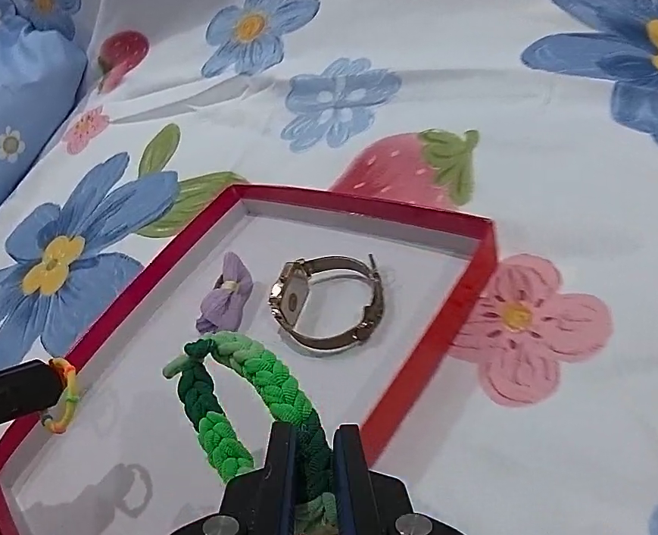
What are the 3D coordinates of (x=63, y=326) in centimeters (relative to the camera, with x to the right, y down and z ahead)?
(-21.1, 4.3, 32.7)

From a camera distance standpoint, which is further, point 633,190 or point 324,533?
point 633,190

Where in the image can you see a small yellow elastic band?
(62, 398)

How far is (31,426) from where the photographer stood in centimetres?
25.8

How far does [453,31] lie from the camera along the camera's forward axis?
368 millimetres

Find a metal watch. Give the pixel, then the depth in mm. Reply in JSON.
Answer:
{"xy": [331, 304], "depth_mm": 259}

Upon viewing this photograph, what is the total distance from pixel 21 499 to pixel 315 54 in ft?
1.459

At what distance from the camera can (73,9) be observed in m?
0.557

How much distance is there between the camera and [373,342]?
0.230m

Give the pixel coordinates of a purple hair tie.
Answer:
[229, 300]

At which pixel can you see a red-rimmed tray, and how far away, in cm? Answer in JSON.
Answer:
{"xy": [482, 258], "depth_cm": 21.5}

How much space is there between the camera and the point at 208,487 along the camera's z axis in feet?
0.661

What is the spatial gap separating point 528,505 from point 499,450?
2.7 centimetres

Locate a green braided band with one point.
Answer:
(244, 402)

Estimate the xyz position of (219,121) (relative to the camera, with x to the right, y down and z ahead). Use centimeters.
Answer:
(-10.7, -14.7, 44.3)

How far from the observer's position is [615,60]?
29.4 centimetres

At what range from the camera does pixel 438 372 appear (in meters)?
0.205

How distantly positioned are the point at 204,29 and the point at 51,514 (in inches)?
20.54

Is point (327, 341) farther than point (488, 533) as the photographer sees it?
Yes

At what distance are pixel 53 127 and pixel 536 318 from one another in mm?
682

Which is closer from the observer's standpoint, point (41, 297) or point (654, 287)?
point (654, 287)

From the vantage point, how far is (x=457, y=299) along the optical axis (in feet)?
0.672
